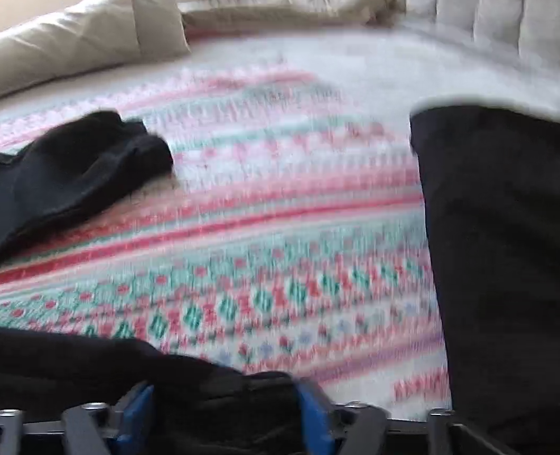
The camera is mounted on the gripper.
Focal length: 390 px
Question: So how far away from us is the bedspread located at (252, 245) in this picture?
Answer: 23.0 cm

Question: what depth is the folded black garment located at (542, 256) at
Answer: 17.1 cm

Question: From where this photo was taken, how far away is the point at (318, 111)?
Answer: 42.4 cm

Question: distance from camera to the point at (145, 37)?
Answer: 72.9 cm

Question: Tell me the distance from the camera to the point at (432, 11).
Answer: 87.5 cm

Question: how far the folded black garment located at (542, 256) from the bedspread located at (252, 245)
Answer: 16.4 cm

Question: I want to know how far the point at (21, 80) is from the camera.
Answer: 67.9 cm

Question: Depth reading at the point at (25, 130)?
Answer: 46.5 cm

